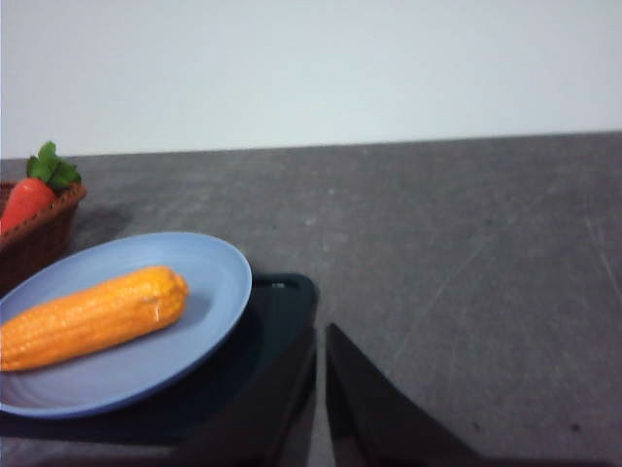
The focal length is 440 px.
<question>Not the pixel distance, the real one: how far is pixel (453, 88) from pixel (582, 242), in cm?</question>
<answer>33.6</answer>
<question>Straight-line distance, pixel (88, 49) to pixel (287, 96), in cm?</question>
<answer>31.8</answer>
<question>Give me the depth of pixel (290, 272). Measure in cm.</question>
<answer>38.1</answer>
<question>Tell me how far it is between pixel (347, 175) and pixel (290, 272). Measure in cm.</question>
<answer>24.6</answer>
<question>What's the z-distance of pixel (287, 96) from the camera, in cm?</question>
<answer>68.1</answer>
